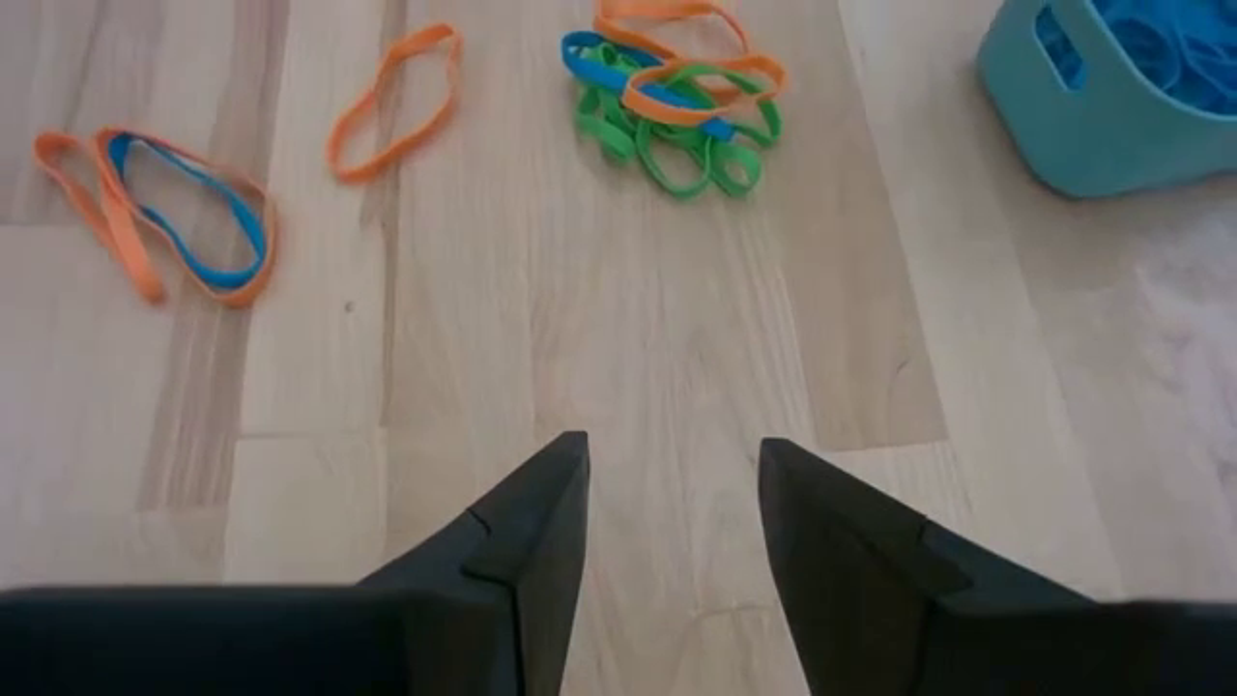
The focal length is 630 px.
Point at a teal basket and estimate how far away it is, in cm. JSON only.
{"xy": [1110, 138], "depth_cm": 21.4}
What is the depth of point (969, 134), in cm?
25.8
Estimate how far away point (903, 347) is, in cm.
22.3
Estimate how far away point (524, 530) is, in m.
0.069
